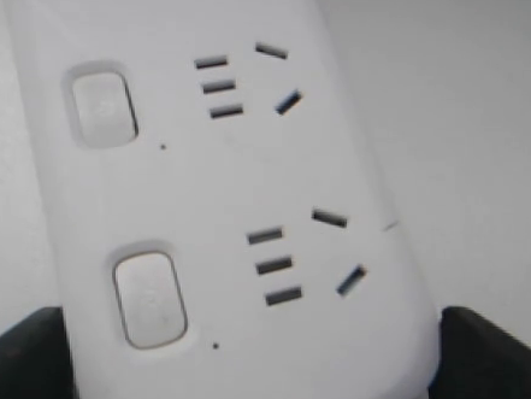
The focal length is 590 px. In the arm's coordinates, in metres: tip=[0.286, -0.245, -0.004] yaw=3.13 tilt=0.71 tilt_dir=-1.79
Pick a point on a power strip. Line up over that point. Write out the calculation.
Power strip: at (251, 316)
Where the gripper would land: (258, 374)
Error right in the image: about -0.006 m
Error up in the image: about 0.007 m
Image right, in the arm's axes = (cos(yaw), sin(yaw)) = (cos(3.13), sin(3.13)) = (-1.000, 0.012)
Image up, in the arm's axes = (-sin(yaw), cos(yaw)) = (-0.012, -1.000)
Move = error right * image right + error up * image up = -0.006 * (-1.000, 0.012) + 0.007 * (-0.012, -1.000) = (0.006, -0.007) m
Goal = tip + move = (0.286, -0.245) + (0.006, -0.007) = (0.292, -0.252) m
Distance to move = sqrt(0.006^2 + (-0.007)^2) = 0.009 m
Lined up before moving (within 0.02 m)? 0.009 < 0.02, so yes
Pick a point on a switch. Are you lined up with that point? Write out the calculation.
Switch: at (147, 285)
Where the gripper would land: (258, 374)
Error right in the image: about -0.023 m
Error up in the image: about 0.013 m
Image right, in the arm's axes = (cos(yaw), sin(yaw)) = (cos(3.13), sin(3.13)) = (-1.000, 0.012)
Image up, in the arm's axes = (-sin(yaw), cos(yaw)) = (-0.012, -1.000)
Move = error right * image right + error up * image up = -0.023 * (-1.000, 0.012) + 0.013 * (-0.012, -1.000) = (0.023, -0.013) m
Goal = tip + move = (0.286, -0.245) + (0.023, -0.013) = (0.309, -0.258) m
Distance to move = sqrt(0.023^2 + (-0.013)^2) = 0.026 m
Lined up (within 0.02 m)? 0.026 >= 0.02, so no
